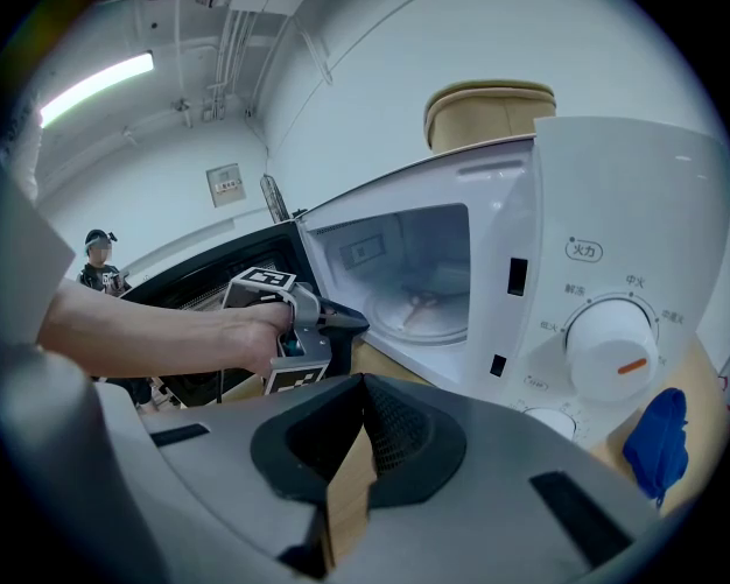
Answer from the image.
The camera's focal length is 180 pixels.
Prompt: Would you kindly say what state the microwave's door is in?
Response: It is open

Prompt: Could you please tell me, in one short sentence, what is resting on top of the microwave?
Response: A tan, soft-looking container is on top of the microwave.

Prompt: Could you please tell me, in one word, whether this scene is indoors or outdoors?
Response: Indoors

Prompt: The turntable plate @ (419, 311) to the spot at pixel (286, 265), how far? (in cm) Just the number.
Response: 25.7

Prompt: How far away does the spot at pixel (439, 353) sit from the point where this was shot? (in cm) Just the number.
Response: 21.7

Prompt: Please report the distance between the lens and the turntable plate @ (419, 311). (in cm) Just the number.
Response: 30.1

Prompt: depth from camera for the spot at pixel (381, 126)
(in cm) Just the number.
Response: 76.0

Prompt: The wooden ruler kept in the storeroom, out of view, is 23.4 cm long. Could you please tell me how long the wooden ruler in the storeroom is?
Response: 23.4 cm

